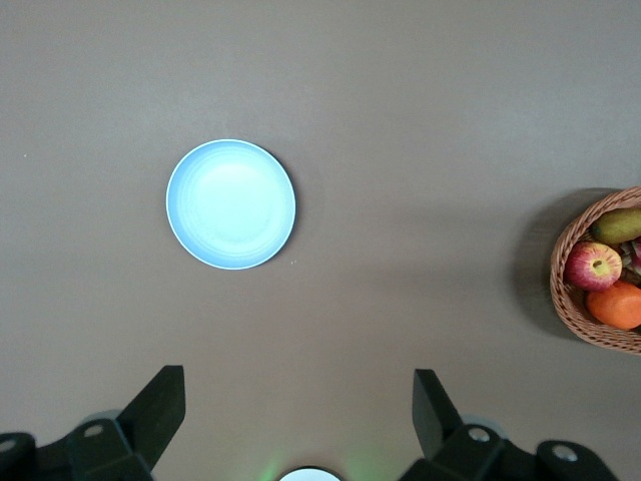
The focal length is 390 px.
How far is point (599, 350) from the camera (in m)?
0.644
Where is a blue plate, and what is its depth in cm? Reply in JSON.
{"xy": [231, 205], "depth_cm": 61.1}
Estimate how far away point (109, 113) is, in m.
0.592
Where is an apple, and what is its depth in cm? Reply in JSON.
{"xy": [591, 265], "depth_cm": 54.4}
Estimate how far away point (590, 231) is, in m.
0.572
